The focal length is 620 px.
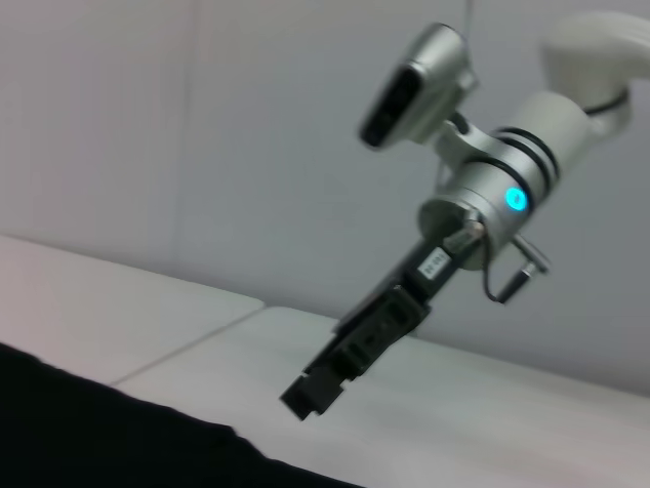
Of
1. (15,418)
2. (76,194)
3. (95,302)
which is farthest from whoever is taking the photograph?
(76,194)

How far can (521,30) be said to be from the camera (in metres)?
0.761

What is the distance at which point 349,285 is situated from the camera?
34.90 inches

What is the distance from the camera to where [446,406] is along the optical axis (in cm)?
63.4

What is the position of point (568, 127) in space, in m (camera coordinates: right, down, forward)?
(0.184, -0.088, 0.480)

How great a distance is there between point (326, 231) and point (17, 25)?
0.564 meters

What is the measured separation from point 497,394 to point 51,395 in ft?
1.477

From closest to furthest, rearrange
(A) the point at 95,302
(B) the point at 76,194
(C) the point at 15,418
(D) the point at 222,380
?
(C) the point at 15,418 < (D) the point at 222,380 < (A) the point at 95,302 < (B) the point at 76,194

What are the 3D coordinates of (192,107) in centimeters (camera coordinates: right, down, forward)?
(-19.2, -19.8, 90.4)

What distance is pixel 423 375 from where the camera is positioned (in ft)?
2.330

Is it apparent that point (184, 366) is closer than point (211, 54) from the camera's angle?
Yes

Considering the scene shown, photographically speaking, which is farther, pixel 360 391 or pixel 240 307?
pixel 240 307

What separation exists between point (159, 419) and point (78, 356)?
0.159 m

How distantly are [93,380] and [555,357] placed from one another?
0.565m

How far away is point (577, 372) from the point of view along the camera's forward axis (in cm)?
80.7

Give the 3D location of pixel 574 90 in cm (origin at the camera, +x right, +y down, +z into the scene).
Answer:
(19.8, -12.2, 50.3)

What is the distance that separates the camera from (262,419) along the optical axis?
54.7 cm

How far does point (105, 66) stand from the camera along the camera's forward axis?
92.7 cm

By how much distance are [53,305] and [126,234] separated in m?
0.242

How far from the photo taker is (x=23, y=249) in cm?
97.0

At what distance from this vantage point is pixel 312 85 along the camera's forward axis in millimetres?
848

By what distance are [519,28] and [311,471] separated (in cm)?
57.2

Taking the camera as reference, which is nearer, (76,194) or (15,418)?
(15,418)
